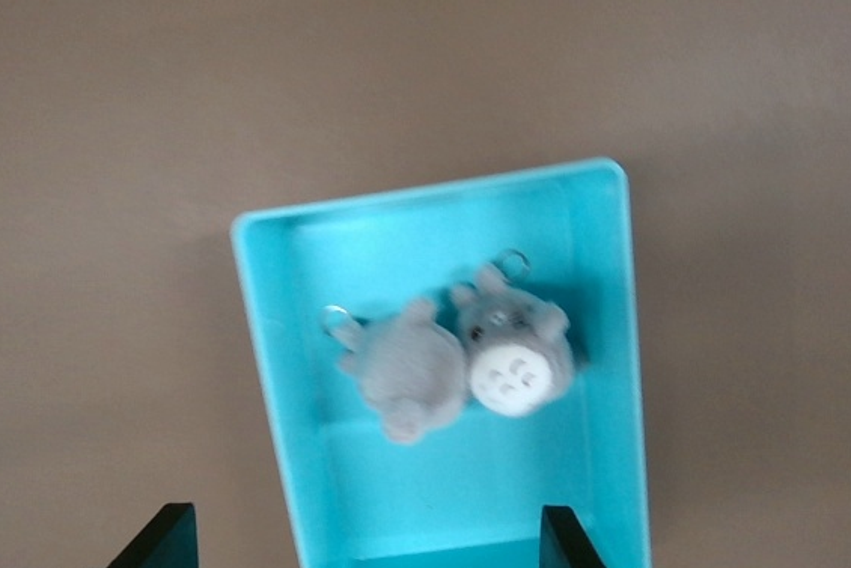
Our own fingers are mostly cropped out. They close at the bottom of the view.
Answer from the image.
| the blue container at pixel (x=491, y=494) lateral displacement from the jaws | 8.4 cm to the right |
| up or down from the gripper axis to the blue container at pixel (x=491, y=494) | down |
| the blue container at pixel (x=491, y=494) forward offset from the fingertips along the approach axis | 33.1 cm |
